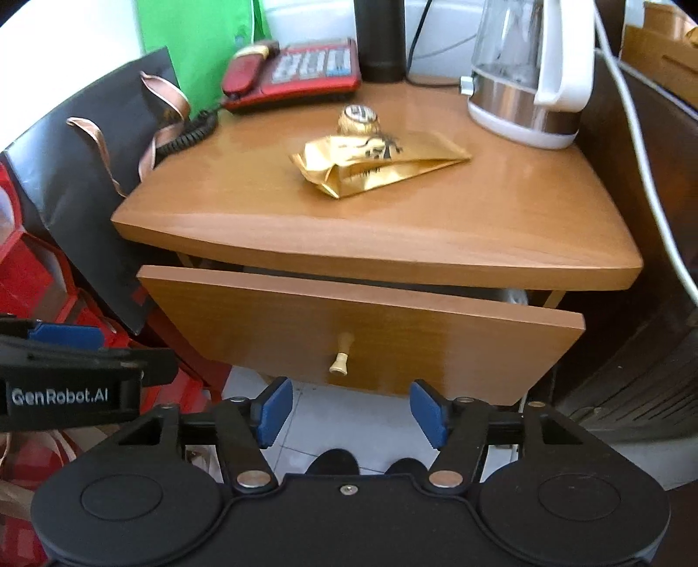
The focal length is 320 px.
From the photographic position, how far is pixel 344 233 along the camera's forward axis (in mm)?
210

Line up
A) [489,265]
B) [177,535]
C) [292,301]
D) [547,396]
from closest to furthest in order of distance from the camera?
[177,535] < [489,265] < [292,301] < [547,396]

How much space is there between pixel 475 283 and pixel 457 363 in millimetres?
84

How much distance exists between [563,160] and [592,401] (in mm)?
280

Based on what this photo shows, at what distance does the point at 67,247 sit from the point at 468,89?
0.449m

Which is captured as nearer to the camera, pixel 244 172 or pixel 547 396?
pixel 244 172

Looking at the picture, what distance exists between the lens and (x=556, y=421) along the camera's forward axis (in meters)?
0.073

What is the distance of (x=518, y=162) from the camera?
9.86 inches

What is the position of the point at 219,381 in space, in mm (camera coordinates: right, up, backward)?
(-265, -158, -628)

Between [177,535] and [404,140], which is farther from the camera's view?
[404,140]

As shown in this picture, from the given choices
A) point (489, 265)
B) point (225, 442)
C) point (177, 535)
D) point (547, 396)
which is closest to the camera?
point (177, 535)

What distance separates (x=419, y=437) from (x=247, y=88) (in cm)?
61.2

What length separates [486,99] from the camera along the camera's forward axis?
26.6 cm

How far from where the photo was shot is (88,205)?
0.831 feet

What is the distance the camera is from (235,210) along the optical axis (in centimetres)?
23.4

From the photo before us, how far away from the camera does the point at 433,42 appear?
15.59 inches

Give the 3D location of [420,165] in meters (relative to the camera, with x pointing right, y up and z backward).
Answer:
(0.055, 0.107, -0.234)

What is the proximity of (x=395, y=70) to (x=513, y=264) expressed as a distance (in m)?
0.365

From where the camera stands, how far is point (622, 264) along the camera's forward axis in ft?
0.581

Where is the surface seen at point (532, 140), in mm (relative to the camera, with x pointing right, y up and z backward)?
(183, 164, -262)

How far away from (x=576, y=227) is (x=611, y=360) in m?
0.139

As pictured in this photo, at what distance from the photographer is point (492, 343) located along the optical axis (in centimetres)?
22.4

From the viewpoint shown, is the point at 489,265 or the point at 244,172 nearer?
the point at 489,265
